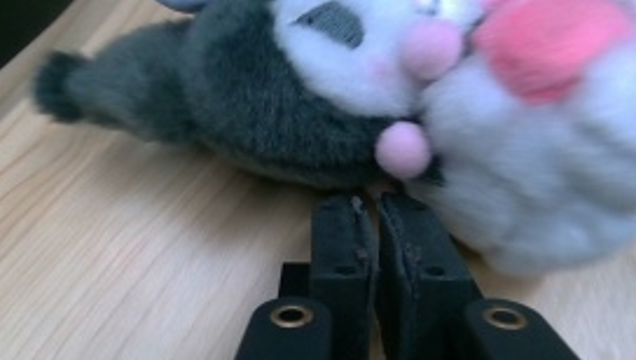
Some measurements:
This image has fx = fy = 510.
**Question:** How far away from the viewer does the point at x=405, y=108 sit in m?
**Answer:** 0.098 m

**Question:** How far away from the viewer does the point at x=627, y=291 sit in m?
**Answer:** 0.120 m

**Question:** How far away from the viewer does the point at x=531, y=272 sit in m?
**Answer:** 0.106 m

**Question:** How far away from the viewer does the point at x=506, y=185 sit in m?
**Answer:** 0.095 m

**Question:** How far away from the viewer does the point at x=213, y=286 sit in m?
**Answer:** 0.117 m

